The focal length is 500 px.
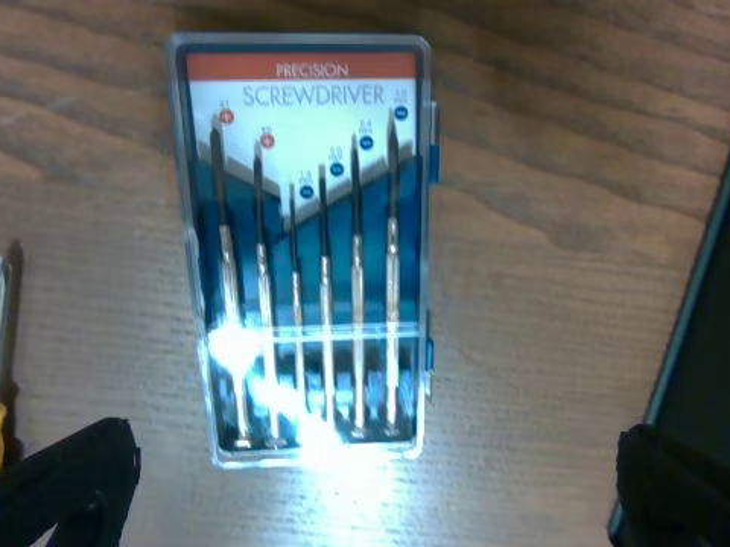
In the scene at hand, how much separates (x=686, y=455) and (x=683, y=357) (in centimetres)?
12.0

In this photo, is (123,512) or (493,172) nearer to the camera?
(123,512)

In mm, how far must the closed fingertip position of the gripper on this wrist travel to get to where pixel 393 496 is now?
110

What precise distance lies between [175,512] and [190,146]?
0.444 ft

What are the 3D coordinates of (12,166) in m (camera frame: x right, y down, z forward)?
(-0.104, -0.032, 0.148)

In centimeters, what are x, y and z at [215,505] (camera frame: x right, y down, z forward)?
(-5.6, 8.7, 18.7)

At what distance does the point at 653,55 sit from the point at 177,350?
0.182 metres

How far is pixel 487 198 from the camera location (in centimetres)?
16.1

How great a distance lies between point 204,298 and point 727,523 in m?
0.132

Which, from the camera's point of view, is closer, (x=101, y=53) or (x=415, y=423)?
(x=101, y=53)

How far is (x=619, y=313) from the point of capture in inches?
6.97

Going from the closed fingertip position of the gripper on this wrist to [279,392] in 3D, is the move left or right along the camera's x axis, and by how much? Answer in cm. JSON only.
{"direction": "left", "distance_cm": 3.0}

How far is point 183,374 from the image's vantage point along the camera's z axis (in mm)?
170

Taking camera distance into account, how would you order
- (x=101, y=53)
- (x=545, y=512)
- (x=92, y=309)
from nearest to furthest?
(x=101, y=53), (x=92, y=309), (x=545, y=512)

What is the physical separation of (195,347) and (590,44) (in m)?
0.161

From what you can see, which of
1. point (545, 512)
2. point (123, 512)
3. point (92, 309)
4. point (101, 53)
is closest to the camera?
point (123, 512)

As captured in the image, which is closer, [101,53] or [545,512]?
[101,53]

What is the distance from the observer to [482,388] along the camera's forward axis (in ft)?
0.595

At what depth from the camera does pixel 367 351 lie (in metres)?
0.160

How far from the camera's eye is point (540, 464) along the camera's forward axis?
193 mm

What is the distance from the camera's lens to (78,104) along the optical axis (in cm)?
14.5

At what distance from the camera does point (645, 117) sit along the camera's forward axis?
158 millimetres

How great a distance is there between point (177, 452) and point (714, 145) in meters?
0.215

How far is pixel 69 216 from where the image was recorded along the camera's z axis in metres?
0.154

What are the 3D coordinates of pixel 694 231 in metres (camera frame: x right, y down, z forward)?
(0.117, -0.015, 0.170)

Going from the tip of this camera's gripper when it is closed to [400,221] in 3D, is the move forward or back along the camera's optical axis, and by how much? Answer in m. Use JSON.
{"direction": "forward", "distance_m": 0.057}

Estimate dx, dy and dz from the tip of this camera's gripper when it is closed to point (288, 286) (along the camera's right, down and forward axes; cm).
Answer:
(-2.6, -3.0, 6.0)
